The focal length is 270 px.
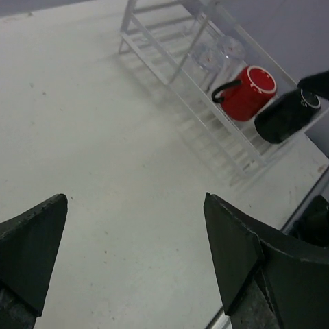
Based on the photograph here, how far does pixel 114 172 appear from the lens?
1.563 ft

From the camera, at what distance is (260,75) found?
55.1cm

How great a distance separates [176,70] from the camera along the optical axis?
498 mm

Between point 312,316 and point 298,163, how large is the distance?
68.7cm

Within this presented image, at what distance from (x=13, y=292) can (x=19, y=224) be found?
24 mm

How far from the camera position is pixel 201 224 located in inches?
19.55

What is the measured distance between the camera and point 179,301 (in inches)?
16.59

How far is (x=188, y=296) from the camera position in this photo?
0.430 metres

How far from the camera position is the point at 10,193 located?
1.284 feet

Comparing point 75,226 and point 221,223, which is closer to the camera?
point 221,223

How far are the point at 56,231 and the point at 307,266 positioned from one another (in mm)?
109

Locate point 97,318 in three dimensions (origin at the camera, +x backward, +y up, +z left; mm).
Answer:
(-366, -217, 94)

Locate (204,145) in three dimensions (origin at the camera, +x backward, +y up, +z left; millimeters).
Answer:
(-588, 41, -86)

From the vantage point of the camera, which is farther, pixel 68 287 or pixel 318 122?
pixel 318 122

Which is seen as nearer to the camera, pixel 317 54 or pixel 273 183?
pixel 273 183

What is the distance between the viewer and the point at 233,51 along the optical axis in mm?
552

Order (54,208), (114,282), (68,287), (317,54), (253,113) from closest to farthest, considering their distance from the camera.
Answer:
(54,208)
(68,287)
(114,282)
(253,113)
(317,54)

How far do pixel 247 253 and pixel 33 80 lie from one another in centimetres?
52.1

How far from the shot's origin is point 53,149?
0.449 metres

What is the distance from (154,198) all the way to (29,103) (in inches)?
11.23

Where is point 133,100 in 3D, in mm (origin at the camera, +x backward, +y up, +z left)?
(-566, 136, 67)

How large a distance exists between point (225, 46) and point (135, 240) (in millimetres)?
415

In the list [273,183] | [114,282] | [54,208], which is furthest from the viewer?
[273,183]
